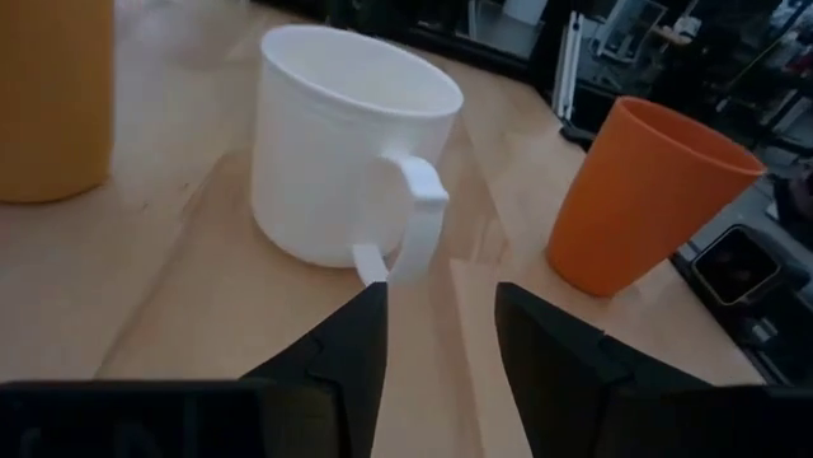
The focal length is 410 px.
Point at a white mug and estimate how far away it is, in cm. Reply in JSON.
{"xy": [360, 106], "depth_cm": 14.0}
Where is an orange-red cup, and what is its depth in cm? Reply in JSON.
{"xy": [665, 172], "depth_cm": 19.5}
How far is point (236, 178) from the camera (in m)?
0.239
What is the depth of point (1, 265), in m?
0.156
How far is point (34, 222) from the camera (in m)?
0.175
